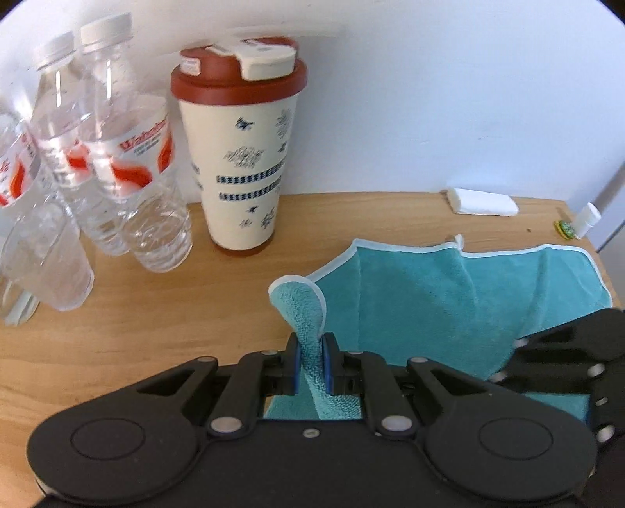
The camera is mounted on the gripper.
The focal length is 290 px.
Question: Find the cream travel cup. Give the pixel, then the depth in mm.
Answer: (244, 156), 178 millimeters

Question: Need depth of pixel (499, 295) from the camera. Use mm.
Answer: roughly 295 millimeters

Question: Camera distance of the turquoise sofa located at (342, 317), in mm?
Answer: can't see any turquoise sofa

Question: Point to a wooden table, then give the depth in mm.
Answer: (137, 321), 230 millimeters

